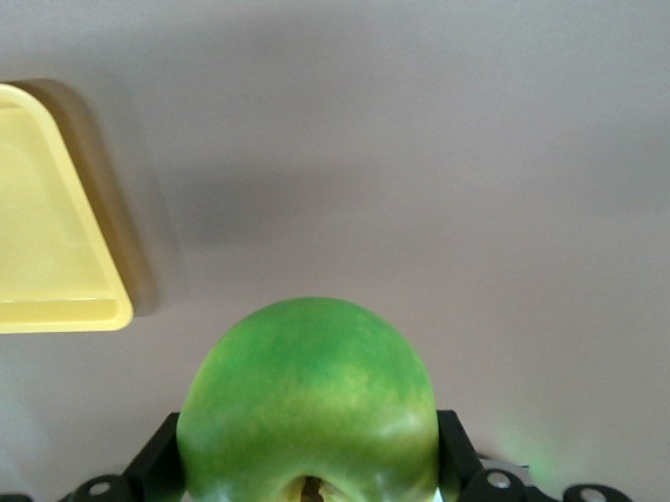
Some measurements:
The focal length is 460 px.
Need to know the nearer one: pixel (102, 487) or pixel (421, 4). pixel (102, 487)
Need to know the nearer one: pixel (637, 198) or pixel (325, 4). pixel (325, 4)
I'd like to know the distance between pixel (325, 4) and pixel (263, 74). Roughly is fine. 0.07m
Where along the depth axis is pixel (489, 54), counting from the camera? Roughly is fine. 0.36m
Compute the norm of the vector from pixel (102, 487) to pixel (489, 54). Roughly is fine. 0.37m
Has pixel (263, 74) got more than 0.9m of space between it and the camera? no
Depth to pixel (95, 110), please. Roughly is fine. 0.40m
